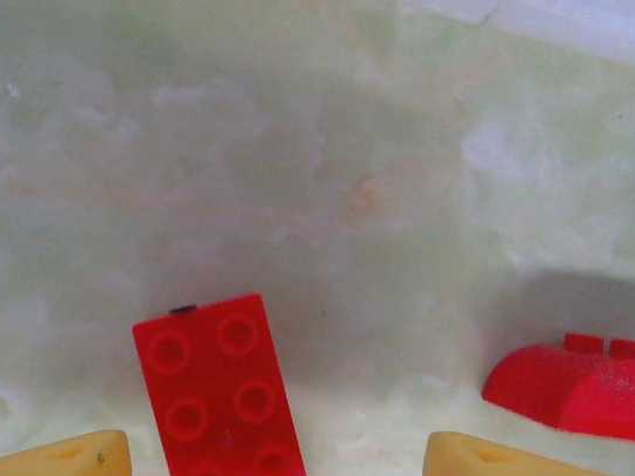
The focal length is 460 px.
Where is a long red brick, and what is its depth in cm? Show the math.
Pixel: (226, 424)
Endpoints: (163, 448), (290, 416)
Size in pixels = √((290 − 163)² + (448 − 416)²) = 131 px
Physical size ≈ 3.1 cm
Distance from the camera = focal length × physical size ÷ size in pixels = 460 × 3.1 ÷ 131 = 10.9 cm
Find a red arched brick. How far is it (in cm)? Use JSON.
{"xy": [583, 389], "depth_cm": 10.6}
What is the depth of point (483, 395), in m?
0.14
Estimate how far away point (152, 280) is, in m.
0.13
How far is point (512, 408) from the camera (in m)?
0.12
